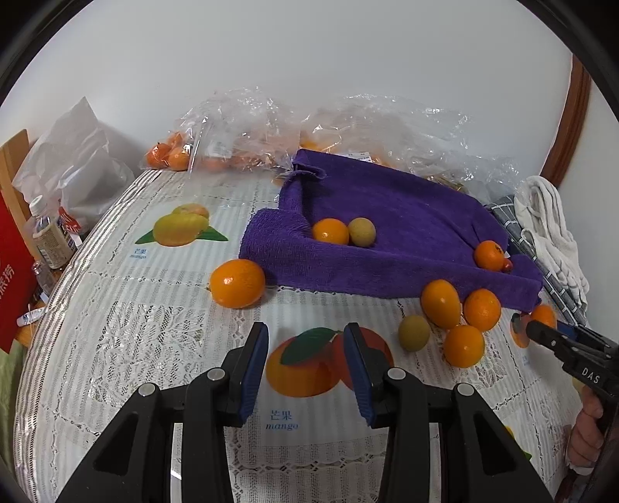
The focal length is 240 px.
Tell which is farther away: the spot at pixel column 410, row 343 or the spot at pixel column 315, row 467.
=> The spot at pixel column 410, row 343.
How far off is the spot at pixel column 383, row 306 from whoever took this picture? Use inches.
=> About 7.0 in.
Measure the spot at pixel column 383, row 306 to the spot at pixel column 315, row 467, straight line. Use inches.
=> About 4.9 in.
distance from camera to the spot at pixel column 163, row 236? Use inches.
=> About 7.4 in.
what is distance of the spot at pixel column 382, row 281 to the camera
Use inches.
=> About 6.8 in.
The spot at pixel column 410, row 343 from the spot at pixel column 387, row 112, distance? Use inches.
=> About 14.7 in.
